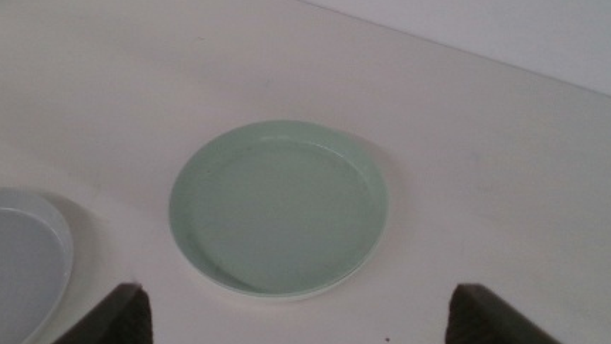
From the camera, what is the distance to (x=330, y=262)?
51.4cm

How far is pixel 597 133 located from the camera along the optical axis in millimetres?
603

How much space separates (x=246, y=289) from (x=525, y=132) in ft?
0.980

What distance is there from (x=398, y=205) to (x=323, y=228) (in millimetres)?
69

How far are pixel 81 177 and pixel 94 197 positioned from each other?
0.098ft

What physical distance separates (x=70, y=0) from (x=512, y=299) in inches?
24.04

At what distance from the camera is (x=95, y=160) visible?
59.8 cm

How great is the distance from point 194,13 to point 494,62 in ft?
1.120

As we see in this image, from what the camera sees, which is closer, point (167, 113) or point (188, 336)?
point (188, 336)

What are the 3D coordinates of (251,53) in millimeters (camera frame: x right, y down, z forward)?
(-60, -130, 695)

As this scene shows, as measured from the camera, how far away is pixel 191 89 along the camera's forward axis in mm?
659

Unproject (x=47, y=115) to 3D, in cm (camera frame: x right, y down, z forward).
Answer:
(-26.5, -5.8, 64.0)

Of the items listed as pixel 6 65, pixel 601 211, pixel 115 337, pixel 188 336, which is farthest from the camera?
pixel 6 65

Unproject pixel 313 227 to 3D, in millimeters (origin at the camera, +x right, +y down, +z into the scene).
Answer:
(6, 46, 537)

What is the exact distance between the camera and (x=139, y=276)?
20.15 inches

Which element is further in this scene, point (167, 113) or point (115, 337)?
point (167, 113)

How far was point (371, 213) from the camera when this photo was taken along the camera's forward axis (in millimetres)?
543

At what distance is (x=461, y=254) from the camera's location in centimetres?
52.0

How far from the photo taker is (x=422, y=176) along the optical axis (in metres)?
0.573

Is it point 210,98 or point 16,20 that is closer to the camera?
point 210,98

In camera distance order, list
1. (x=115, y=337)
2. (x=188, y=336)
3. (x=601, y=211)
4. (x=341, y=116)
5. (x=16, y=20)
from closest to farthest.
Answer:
(x=115, y=337) → (x=188, y=336) → (x=601, y=211) → (x=341, y=116) → (x=16, y=20)

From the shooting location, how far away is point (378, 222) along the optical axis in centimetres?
52.9

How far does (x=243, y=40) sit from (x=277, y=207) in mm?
243
